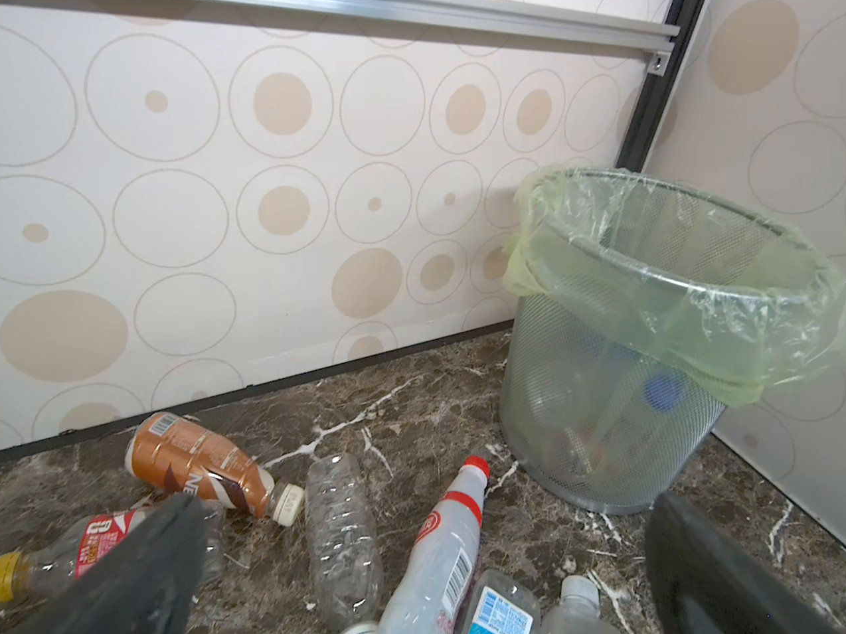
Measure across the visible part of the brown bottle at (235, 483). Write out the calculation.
Physical size ≈ 16.7 cm
Edges: (134, 434), (297, 514)
Size in pixels = √((297 - 134)² + (514 - 434)²) = 182 px
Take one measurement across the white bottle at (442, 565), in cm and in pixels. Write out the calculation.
Physical size ≈ 5.2 cm
Edges: (410, 556), (470, 574)
Size in pixels = √((470 - 410)² + (574 - 556)²) = 63 px
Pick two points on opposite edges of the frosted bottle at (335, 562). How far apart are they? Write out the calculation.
Physical size ≈ 5.7 cm
Edges: (310, 567), (379, 556)
Size in pixels = √((379 - 310)² + (567 - 556)²) = 70 px
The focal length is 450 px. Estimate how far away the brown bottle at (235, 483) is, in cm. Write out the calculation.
Depth = focal length · physical size / size in pixels = 450 · 16.7 / 182 = 41.3 cm
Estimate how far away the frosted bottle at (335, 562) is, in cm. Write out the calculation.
Depth = focal length · physical size / size in pixels = 450 · 5.7 / 70 = 36.6 cm
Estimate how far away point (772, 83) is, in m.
0.557
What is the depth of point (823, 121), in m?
0.520
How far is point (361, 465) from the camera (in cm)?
49.5
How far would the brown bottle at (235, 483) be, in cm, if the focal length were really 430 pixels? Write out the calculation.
Depth = focal length · physical size / size in pixels = 430 · 16.7 / 182 = 39.5 cm
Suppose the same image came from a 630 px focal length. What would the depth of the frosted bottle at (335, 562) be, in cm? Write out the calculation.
Depth = focal length · physical size / size in pixels = 630 · 5.7 / 70 = 51.3 cm
